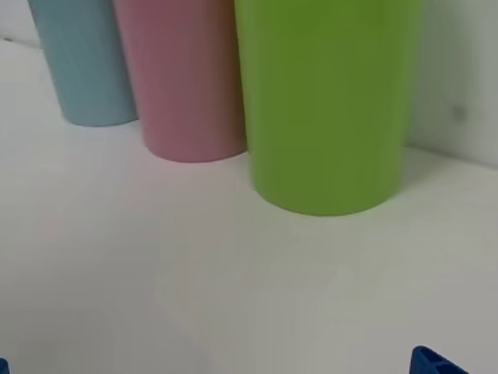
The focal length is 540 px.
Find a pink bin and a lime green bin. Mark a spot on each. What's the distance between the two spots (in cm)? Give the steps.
Pink bin: at (172, 4), depth ≈ 49.1 cm
Lime green bin: at (328, 41), depth ≈ 39.9 cm
Gap in the image plane ≈ 13.7 cm
Depth gap = 49.1 − 39.9 = 9.2 cm
Straight-line distance = √(gap in the image plane² + depth gap²) = √(13.7² + 9.2²) = 16.5 cm
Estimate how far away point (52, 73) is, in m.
0.683
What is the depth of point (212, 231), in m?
0.494
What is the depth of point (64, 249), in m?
0.493
